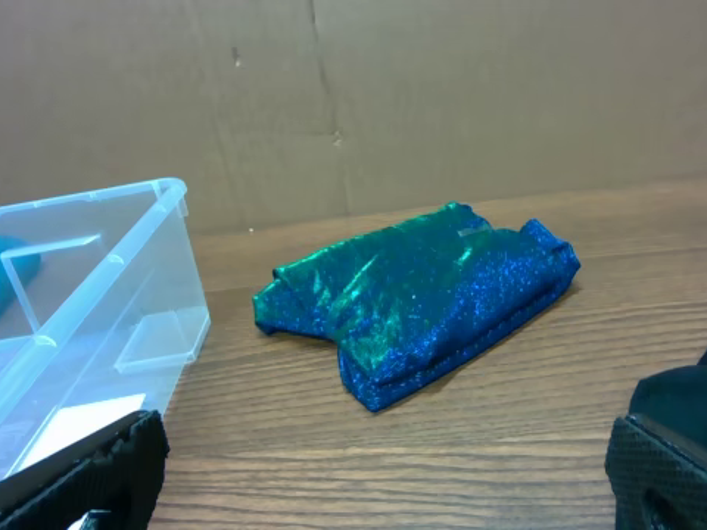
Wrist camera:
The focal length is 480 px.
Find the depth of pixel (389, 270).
411 millimetres
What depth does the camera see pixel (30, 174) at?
675 millimetres
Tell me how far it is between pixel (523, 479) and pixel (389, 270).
198 millimetres
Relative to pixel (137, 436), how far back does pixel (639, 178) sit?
502 millimetres
